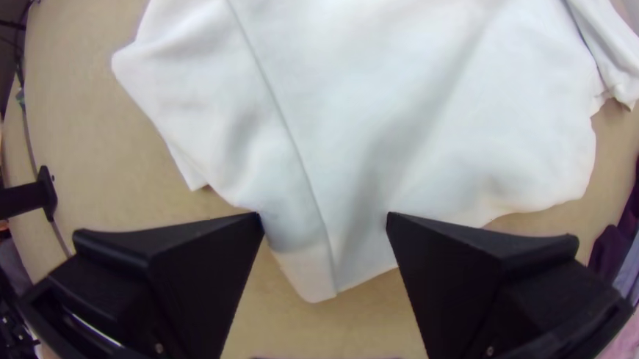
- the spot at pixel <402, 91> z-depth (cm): 10.1
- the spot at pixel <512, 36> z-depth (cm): 9.1
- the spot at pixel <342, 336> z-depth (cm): 14.4
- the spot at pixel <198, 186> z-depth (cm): 12.9
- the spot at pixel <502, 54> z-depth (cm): 9.4
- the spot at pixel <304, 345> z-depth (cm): 14.8
